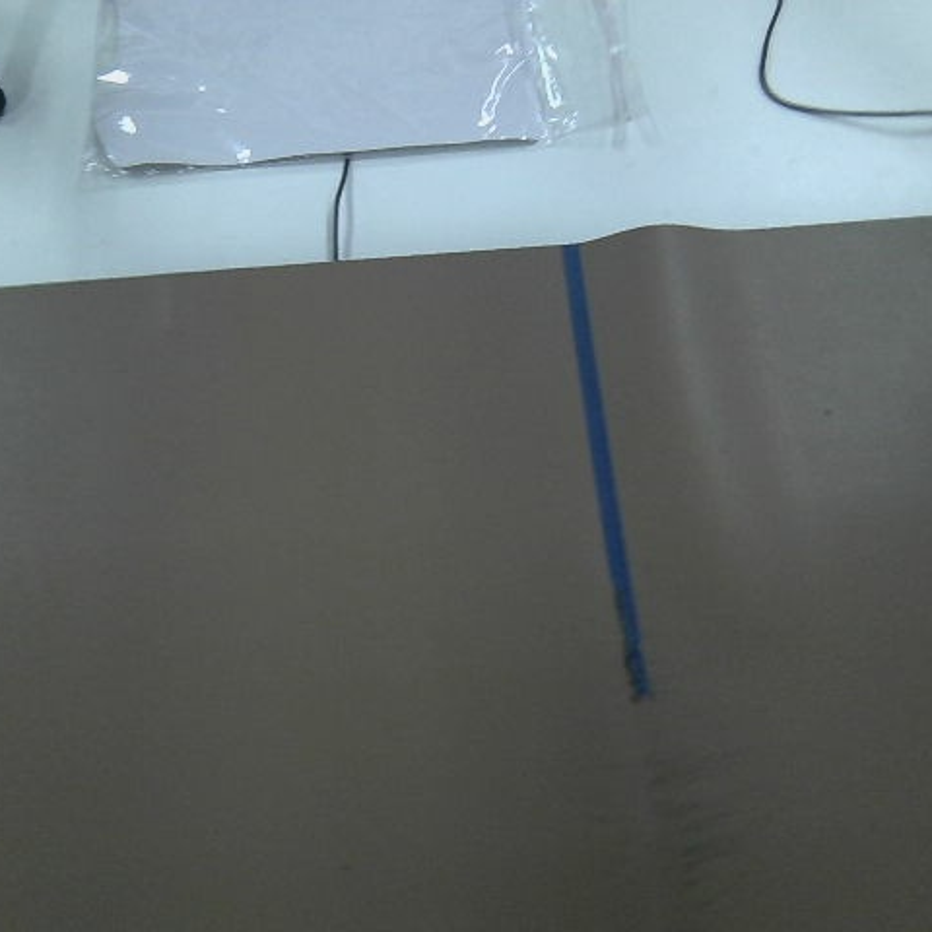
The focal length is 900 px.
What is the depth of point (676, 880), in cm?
39.6
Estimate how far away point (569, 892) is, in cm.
39.7
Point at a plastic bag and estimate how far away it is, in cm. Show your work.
Pixel: (364, 80)
Endpoints: (99, 84), (628, 84)
Apparent span = 628 - 99 = 529 px
True span ~ 40.5 cm
Depth = focal length * true span / apparent span = 900 * 40.5 / 529 = 68.9 cm
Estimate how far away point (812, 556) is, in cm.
44.3
